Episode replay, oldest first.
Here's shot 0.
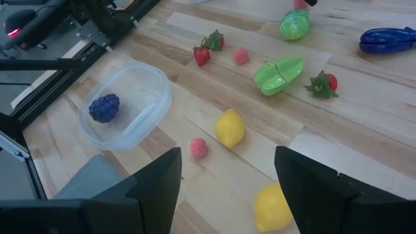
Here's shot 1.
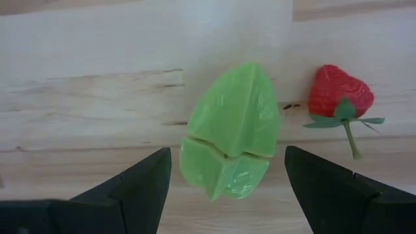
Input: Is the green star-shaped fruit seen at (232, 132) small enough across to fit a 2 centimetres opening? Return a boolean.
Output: False
